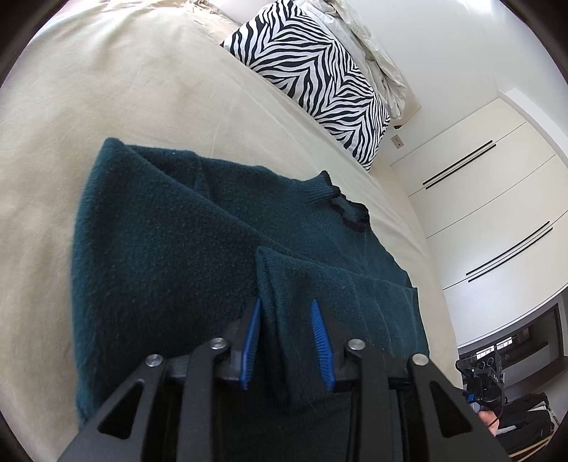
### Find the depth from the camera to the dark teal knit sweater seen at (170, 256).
Approximately 96 mm.

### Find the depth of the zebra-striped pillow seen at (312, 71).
Approximately 435 mm.

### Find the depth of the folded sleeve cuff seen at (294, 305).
Approximately 136 mm.

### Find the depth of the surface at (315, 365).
Approximately 127 mm.

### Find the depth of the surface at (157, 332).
Approximately 77 mm.

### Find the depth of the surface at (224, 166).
Approximately 145 mm.

